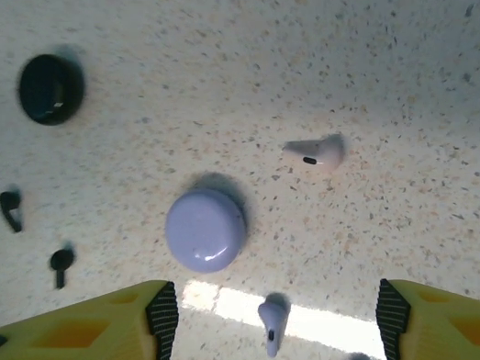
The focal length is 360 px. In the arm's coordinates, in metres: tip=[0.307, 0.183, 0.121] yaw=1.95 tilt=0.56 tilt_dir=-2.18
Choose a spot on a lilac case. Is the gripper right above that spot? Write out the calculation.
Lilac case: at (206, 230)
Where the gripper would land: (340, 226)
Gap right in the picture ≈ -0.072 m
Gap up in the picture ≈ -0.002 m
Picture right, in the arm's axes = (cos(yaw), sin(yaw)) = (cos(1.95), sin(1.95)) = (-0.370, 0.929)
Picture up, in the arm's axes = (-sin(yaw), cos(yaw)) = (-0.929, -0.370)
Move = gap right × picture right + gap up × picture up = -0.072 × (-0.370, 0.929) + (-0.002) × (-0.929, -0.370) = (0.028, -0.066) m
Goal = tip + move = (0.307, 0.183) + (0.028, -0.066) = (0.335, 0.117) m
Length of the move = √(0.028² + (-0.066)²) = 0.072 m
Lined up (within 0.02 m)? 0.072 ≥ 0.02, so no
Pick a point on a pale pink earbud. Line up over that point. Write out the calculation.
Pale pink earbud: at (314, 152)
Where the gripper would land: (340, 226)
Gap right in the picture ≈ -0.013 m
Gap up in the picture ≈ 0.041 m
Picture right, in the arm's axes = (cos(yaw), sin(yaw)) = (cos(1.95), sin(1.95)) = (-0.370, 0.929)
Picture up, in the arm's axes = (-sin(yaw), cos(yaw)) = (-0.929, -0.370)
Move = gap right × picture right + gap up × picture up = -0.013 × (-0.370, 0.929) + 0.041 × (-0.929, -0.370) = (-0.033, -0.027) m
Goal = tip + move = (0.307, 0.183) + (-0.033, -0.027) = (0.274, 0.156) m
Length of the move = √((-0.033)² + (-0.027)²) = 0.043 m
Lined up to begin with (within 0.02 m)? 0.043 ≥ 0.02, so no
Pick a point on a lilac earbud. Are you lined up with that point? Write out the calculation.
Lilac earbud: at (272, 319)
Where the gripper would land: (340, 226)
Gap right in the picture ≈ -0.037 m
Gap up in the picture ≈ -0.052 m
Picture right, in the arm's axes = (cos(yaw), sin(yaw)) = (cos(1.95), sin(1.95)) = (-0.370, 0.929)
Picture up, in the arm's axes = (-sin(yaw), cos(yaw)) = (-0.929, -0.370)
Move = gap right × picture right + gap up × picture up = -0.037 × (-0.370, 0.929) + (-0.052) × (-0.929, -0.370) = (0.062, -0.015) m
Goal = tip + move = (0.307, 0.183) + (0.062, -0.015) = (0.369, 0.168) m
Length of the move = √(0.062² + (-0.015)²) = 0.064 m
Lined up (within 0.02 m)? 0.064 ≥ 0.02, so no
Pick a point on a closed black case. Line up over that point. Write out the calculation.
Closed black case: at (50, 88)
Where the gripper would land: (340, 226)
Gap right in the picture ≈ -0.187 m
Gap up in the picture ≈ 0.086 m
Picture right, in the arm's axes = (cos(yaw), sin(yaw)) = (cos(1.95), sin(1.95)) = (-0.370, 0.929)
Picture up, in the arm's axes = (-sin(yaw), cos(yaw)) = (-0.929, -0.370)
Move = gap right × picture right + gap up × picture up = -0.187 × (-0.370, 0.929) + 0.086 × (-0.929, -0.370) = (-0.011, -0.206) m
Goal = tip + move = (0.307, 0.183) + (-0.011, -0.206) = (0.296, -0.023) m
Length of the move = √((-0.011)² + (-0.206)²) = 0.206 m
Lined up to begin with (within 0.02 m)? 0.206 ≥ 0.02, so no
